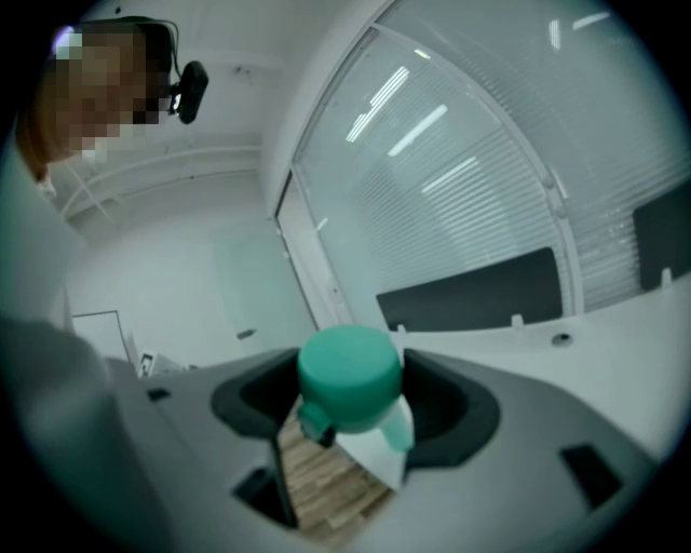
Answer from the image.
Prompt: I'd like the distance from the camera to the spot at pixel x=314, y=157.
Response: roughly 108.6 cm

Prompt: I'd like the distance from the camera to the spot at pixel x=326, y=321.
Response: roughly 250.7 cm

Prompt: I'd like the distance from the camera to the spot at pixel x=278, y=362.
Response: roughly 6.8 cm

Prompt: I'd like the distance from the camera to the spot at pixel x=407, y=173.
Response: roughly 61.6 cm

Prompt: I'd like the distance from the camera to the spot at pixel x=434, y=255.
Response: roughly 63.4 cm

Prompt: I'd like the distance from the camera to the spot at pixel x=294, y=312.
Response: roughly 196.3 cm

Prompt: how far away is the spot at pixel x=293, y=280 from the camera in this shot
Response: roughly 207.9 cm

